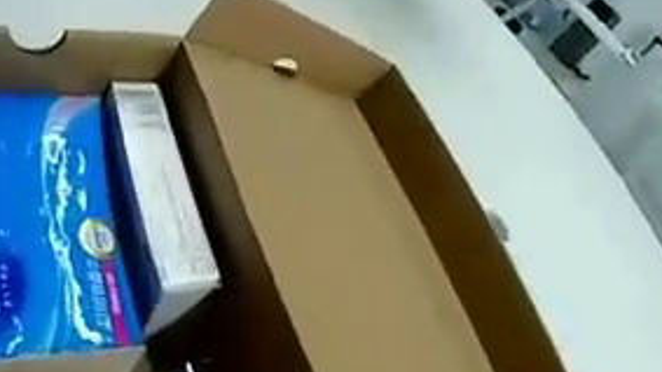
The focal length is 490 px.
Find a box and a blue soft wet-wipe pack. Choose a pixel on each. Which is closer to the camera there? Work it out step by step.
Box: at (171, 263), depth: about 19.0 cm
Blue soft wet-wipe pack: at (17, 274), depth: about 15.6 cm
Compare the depths: 15.6 < 19.0
Closer: blue soft wet-wipe pack
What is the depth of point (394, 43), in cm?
59.4
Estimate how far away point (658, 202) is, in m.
0.843
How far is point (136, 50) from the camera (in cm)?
22.4
